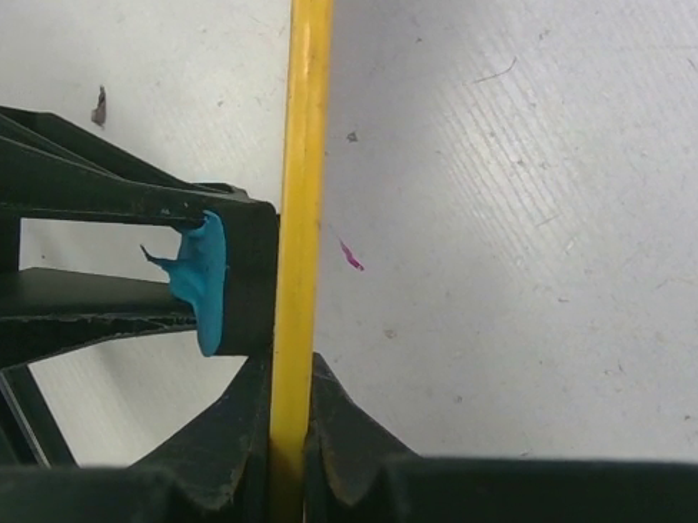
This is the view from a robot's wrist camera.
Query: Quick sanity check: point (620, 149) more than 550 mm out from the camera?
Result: no
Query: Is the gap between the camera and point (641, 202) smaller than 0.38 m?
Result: yes
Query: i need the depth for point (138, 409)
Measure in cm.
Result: approx. 32.4 cm
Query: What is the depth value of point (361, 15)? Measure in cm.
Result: approx. 29.3 cm
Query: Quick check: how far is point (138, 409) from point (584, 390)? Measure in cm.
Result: approx. 22.3 cm
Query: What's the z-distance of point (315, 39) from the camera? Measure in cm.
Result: approx. 8.7 cm
